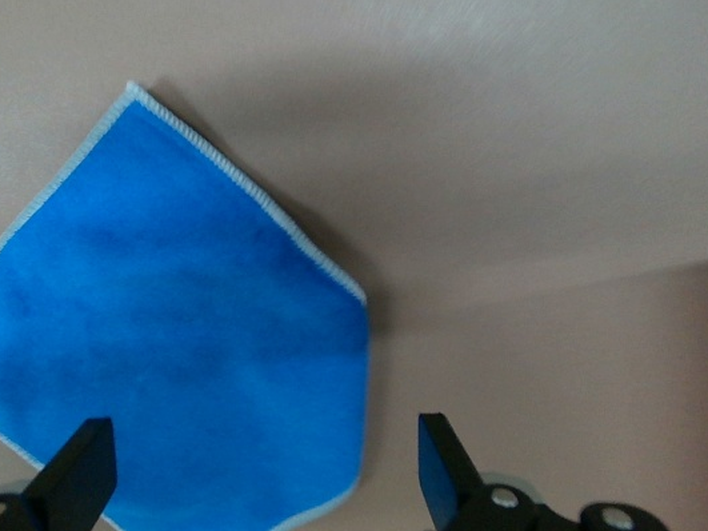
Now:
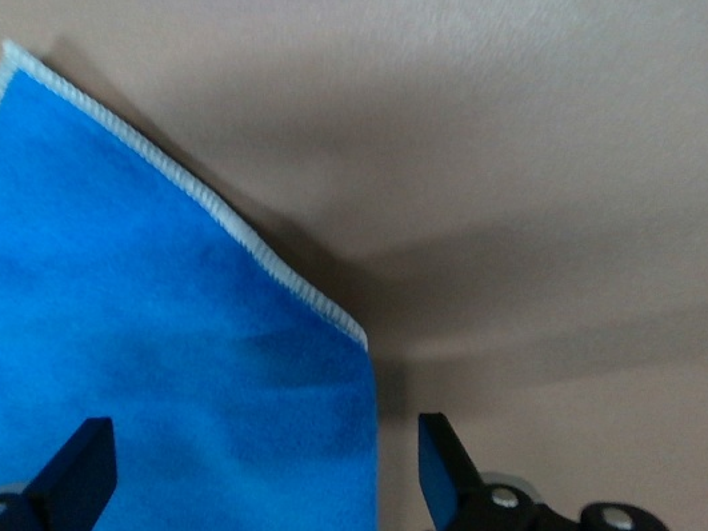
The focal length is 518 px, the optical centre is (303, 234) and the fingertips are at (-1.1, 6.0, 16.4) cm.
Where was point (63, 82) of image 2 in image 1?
[165, 110]
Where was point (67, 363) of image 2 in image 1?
[143, 310]
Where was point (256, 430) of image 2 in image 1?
[283, 360]
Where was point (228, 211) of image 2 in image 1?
[275, 206]
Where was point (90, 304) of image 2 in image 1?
[170, 267]
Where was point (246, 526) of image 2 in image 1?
[267, 434]
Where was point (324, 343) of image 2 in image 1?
[337, 299]
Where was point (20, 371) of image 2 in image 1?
[105, 315]
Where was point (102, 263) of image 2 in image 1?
[180, 237]
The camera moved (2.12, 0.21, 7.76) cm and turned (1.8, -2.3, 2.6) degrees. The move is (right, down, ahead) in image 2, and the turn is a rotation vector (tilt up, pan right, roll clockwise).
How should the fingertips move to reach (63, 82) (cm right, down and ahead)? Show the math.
Same point in image 1: (165, 110)
Lens distortion: small
With the camera's turn undone = (165, 110) rotated by (-1.8, 2.3, -2.6) degrees = (183, 134)
Shift in x = 183 − 63 = 120 px
Pixels from centre = 183 − 303 = -120 px
Depth = (focal length × move right − pixels from centre × move ahead) ÷ shift = (518 × 2.12 − (-120) × 7.76) ÷ 120 = (1098.16 − (-931.2)) ÷ 120 = 2029.36 ÷ 120 = 16.9 cm
Right of the camera = (x − centre x) × depth ÷ focal length = (63 − 303) × 16.9 ÷ 518 = -7.8 cm
Down from the camera = (y − centre y) × depth ÷ focal length = (82 − 234) × 16.9 ÷ 518 = -5.0 cm
Offset = (right, down, depth) − fingertips = (-7.8, -5.0, 16.9) − (-1.1, 6.0, 16.4) = (-6.7, -11.0, 0.5) cm
Would the fingertips close on that exact spot? no
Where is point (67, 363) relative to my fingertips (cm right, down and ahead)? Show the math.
Same point in image 1: (143, 310)
Lens distortion: small
With the camera's turn undone = (143, 310) rotated by (-1.8, 2.3, -2.6) degrees = (169, 332)
Shift in x = 169 − 67 = 102 px
Pixels from centre = 169 − 303 = -134 px
Depth = (focal length × move right − pixels from centre × move ahead) ÷ shift = (518 × 2.12 − (-134) × 7.76) ÷ 102 = (1098.16 − (-1039.84)) ÷ 102 = 2138 ÷ 102 = 21.0 cm
Right of the camera = (x − centre x) × depth ÷ focal length = (67 − 303) × 21.0 ÷ 518 = -9.6 cm
Down from the camera = (y − centre y) × depth ÷ focal length = (363 − 234) × 21.0 ÷ 518 = 5.2 cm
Offset = (right, down, depth) − fingertips = (-9.6, 5.2, 21.0) − (-1.1, 6.0, 16.4) = (-8.5, -0.8, 4.6) cm
Would the fingertips close on that exact spot? no
